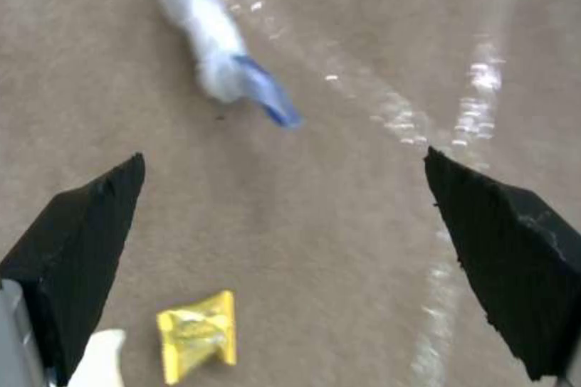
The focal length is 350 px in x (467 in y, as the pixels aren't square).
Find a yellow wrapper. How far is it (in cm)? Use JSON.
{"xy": [197, 335], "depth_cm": 34.8}
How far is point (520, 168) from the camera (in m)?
0.501
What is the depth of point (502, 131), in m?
0.502
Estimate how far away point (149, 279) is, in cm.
35.9
